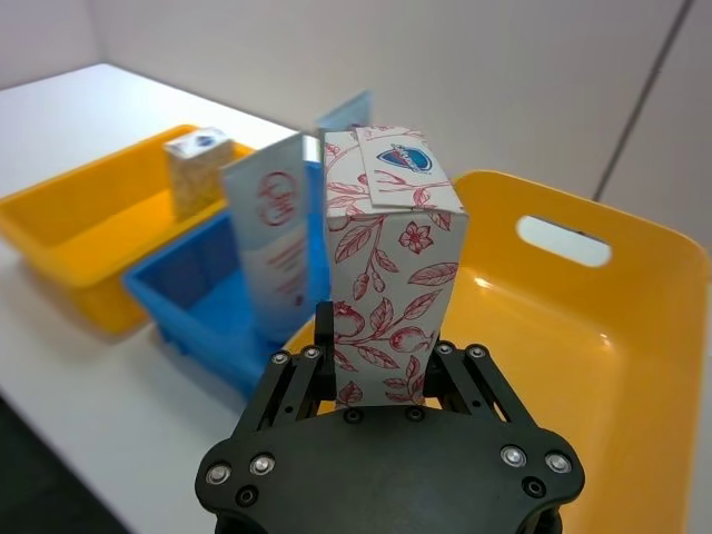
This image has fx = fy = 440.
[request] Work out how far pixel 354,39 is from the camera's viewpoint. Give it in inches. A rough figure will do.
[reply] 22 inches
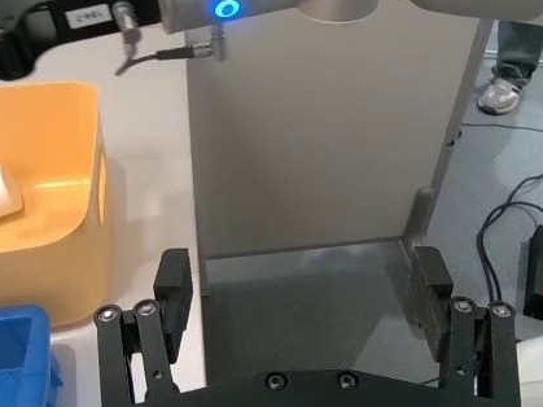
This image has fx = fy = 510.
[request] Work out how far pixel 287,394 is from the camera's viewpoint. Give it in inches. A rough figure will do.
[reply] 5 inches
